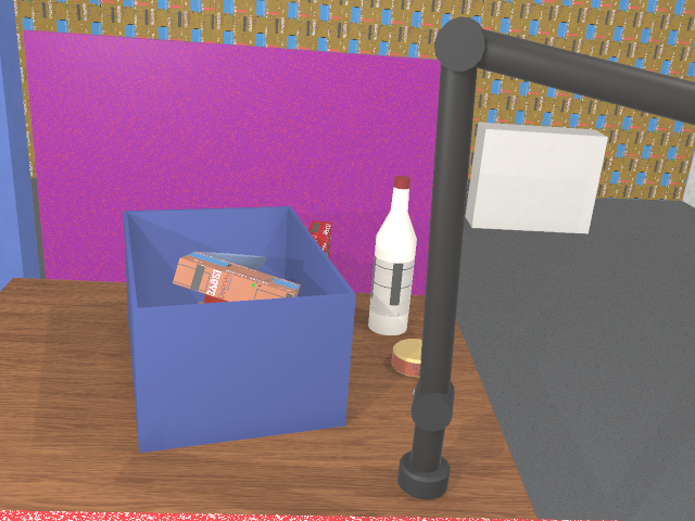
- Which one's nearer, the box seen at [229, 279] or the bottle seen at [393, 266]?
- The box.
- Which lies at the greater depth: the spot at pixel [418, 309] or the spot at pixel [542, 497]?
- The spot at pixel [542, 497].
- Looking at this photo, what's the depth of the spot at pixel [459, 423], in centimetres?
- 113 cm.
- Measure the spot at pixel [459, 423] to the box seen at [229, 279], straight line. Use centimetres.
- 42 cm.
- Depth to the spot at pixel [42, 36], please. Use centimetres.
- 154 cm.
- I want the one farther from the camera, the spot at pixel [60, 227] or the spot at pixel [8, 105].
- The spot at pixel [8, 105].
- How far does the spot at pixel [362, 379] lie from the point of view of this shot, in centimetres?
- 123 cm.
